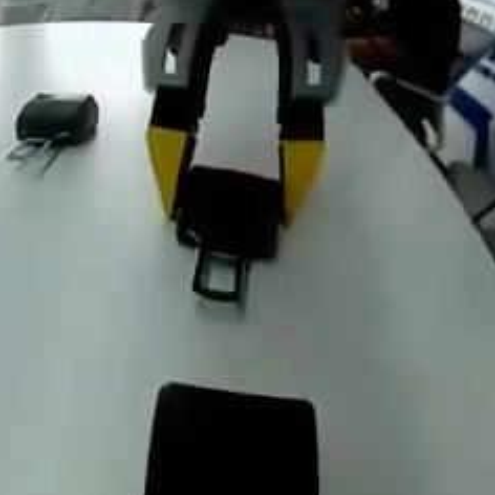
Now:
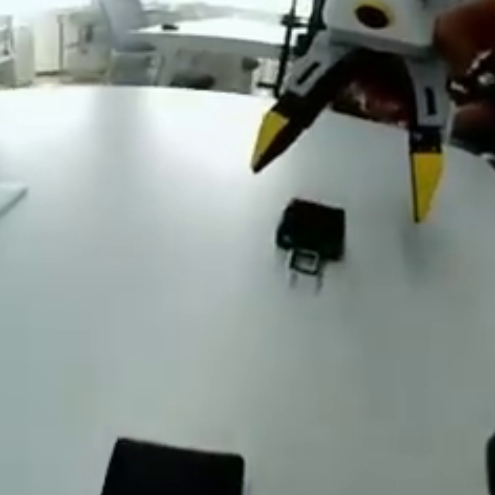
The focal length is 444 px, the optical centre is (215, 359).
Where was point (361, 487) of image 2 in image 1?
[4, 356]
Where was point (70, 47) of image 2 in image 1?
out of view
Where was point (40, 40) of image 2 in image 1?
out of view
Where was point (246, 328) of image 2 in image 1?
out of view
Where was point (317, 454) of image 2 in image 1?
out of view
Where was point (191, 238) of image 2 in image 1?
out of view
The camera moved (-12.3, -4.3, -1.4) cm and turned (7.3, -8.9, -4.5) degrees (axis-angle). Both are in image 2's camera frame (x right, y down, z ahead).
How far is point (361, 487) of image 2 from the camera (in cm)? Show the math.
Match in image 1: (4, 356)
Lens distortion: too large to triangulate
Estimated depth ≈ 18.6 cm
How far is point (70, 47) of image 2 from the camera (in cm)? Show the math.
Match in image 1: out of view, so can't triangulate
Estimated depth ≈ 329.4 cm
